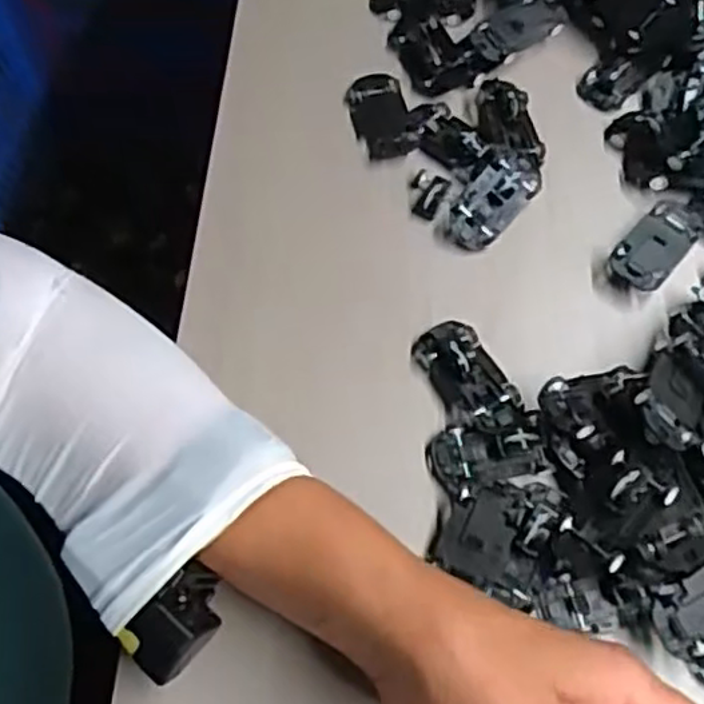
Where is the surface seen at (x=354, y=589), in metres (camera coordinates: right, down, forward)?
(0.001, 0.088, 0.307)

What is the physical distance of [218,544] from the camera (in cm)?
32.6

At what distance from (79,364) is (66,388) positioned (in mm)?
12

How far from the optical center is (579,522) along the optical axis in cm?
37.4

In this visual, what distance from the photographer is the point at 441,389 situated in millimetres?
424

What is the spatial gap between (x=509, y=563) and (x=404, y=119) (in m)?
0.266

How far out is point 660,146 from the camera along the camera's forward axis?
46.4 centimetres

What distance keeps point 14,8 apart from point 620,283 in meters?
1.067

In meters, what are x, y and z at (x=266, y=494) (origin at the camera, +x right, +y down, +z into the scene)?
(-0.034, 0.057, 0.328)

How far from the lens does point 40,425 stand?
359mm

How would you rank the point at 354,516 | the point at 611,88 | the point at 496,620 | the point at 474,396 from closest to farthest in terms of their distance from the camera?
the point at 496,620
the point at 354,516
the point at 474,396
the point at 611,88

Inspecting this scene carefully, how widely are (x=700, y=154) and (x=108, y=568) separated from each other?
0.374 m

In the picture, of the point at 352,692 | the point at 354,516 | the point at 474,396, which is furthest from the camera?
the point at 474,396

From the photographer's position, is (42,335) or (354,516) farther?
(42,335)

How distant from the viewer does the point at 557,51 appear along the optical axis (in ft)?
1.656

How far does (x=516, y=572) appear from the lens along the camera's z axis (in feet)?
1.251

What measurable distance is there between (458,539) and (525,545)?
0.030 meters

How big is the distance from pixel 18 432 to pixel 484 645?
21.8 cm

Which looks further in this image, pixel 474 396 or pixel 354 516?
pixel 474 396

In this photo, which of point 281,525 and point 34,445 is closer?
point 281,525

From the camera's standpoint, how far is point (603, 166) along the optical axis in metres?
0.487

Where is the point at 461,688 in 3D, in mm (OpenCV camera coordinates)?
(37, 113, 282)

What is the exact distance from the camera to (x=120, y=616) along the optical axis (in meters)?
0.333
